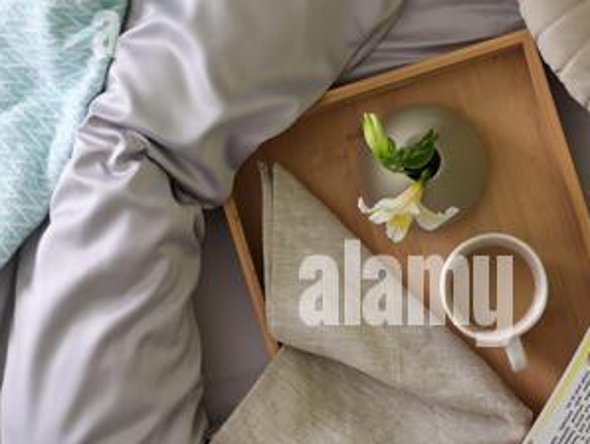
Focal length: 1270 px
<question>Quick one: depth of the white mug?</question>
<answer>1.039 m</answer>
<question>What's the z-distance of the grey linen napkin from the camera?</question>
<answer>1.061 m</answer>
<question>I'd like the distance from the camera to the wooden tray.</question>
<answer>1.084 m</answer>
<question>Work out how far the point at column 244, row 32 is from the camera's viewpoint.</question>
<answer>1.037 m</answer>
